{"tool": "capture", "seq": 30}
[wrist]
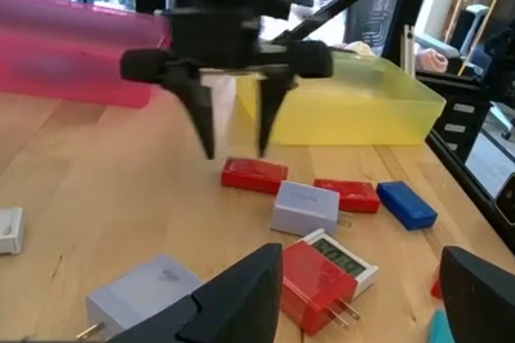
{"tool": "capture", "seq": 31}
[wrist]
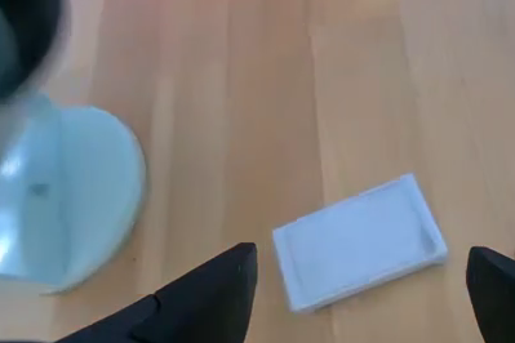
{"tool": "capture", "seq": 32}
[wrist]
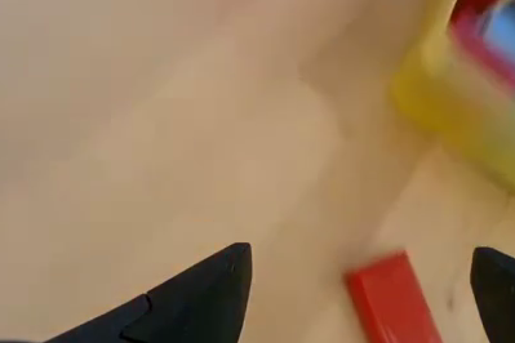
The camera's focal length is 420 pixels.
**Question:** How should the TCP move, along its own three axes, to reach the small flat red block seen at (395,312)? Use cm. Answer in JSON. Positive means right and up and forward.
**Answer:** {"right_cm": 2.8, "up_cm": -7.9, "forward_cm": 8.7}

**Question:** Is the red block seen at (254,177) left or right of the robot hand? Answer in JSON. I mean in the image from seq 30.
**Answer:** {"answer": "left"}

